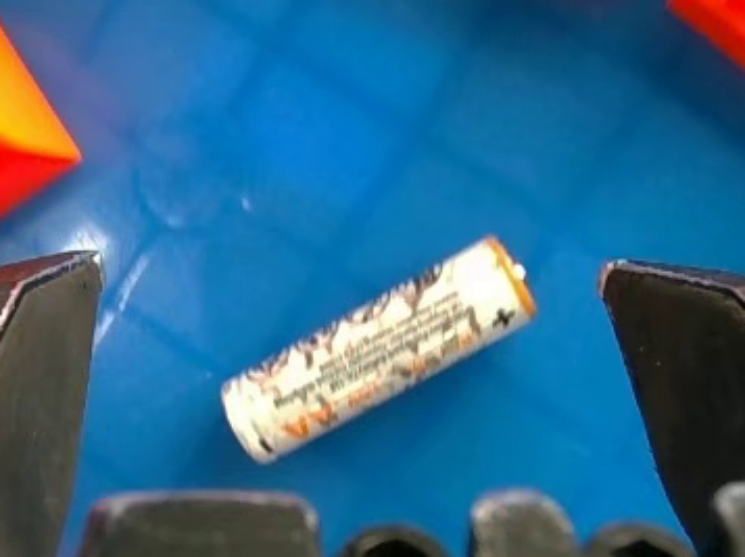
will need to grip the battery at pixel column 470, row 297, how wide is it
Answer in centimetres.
1.5 cm.

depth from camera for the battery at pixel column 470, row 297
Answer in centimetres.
12.5 cm.

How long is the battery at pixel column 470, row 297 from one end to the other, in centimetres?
5.1 cm.

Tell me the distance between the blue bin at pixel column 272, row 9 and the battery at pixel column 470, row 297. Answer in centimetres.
5.9 cm.

